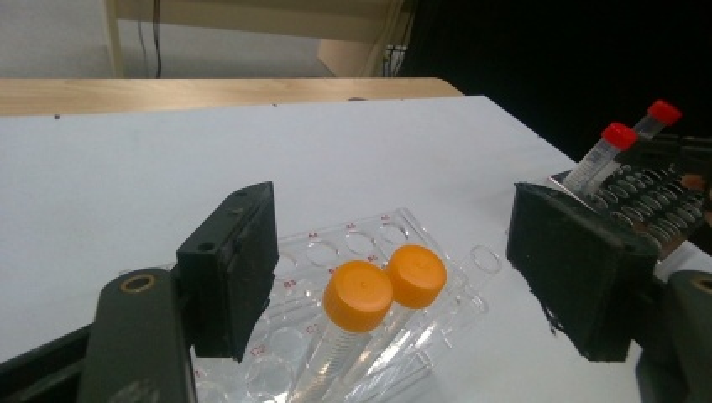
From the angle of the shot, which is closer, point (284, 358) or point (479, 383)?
point (284, 358)

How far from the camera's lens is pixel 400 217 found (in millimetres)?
224

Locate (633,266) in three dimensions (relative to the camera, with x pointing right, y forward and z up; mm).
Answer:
(51, 66, -12)

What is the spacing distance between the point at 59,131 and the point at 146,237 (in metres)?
0.139

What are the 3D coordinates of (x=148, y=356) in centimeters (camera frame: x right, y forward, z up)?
(-2.8, 4.8, -2.1)

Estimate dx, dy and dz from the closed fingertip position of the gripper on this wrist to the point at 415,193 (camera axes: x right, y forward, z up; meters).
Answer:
(0.051, 0.258, 0.010)

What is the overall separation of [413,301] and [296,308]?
2.40 inches

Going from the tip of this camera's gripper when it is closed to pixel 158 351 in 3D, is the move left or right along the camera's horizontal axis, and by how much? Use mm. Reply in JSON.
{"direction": "left", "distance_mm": 37}

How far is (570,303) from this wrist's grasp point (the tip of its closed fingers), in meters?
0.053

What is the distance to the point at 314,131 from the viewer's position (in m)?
0.403

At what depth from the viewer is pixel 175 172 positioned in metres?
0.300

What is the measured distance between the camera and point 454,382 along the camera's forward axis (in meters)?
0.232

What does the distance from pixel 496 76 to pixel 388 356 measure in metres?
1.220

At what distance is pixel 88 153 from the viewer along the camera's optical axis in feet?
0.940

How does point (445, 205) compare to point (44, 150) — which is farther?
point (445, 205)

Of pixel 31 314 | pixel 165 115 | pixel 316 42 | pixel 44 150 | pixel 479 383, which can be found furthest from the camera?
pixel 316 42

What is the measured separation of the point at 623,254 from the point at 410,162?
0.350 metres

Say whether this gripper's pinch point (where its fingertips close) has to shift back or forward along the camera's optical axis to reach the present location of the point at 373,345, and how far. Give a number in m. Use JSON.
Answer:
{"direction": "forward", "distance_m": 0.047}

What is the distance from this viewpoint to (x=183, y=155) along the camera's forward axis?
0.317 meters

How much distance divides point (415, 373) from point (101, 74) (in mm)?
1908

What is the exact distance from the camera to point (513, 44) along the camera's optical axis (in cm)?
112.5

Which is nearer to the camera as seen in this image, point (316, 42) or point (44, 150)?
point (44, 150)

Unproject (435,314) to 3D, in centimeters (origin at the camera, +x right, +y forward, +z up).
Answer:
(3.9, 17.9, -5.6)

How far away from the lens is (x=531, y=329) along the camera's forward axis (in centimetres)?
28.1

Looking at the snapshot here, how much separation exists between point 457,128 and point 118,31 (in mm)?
1395

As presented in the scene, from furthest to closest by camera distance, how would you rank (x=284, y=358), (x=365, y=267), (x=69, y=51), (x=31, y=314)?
1. (x=69, y=51)
2. (x=31, y=314)
3. (x=284, y=358)
4. (x=365, y=267)

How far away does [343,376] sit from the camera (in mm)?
155
